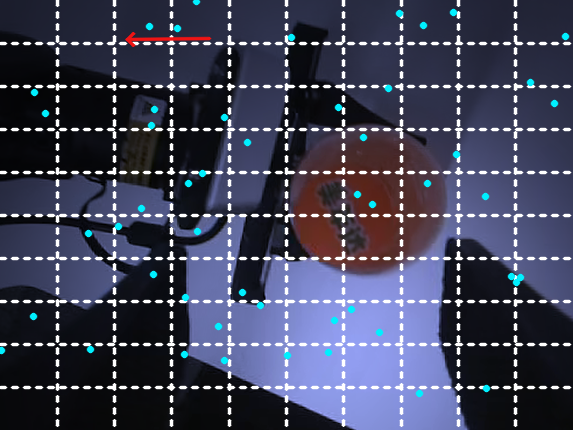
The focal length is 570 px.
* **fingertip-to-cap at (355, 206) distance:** 4.2cm
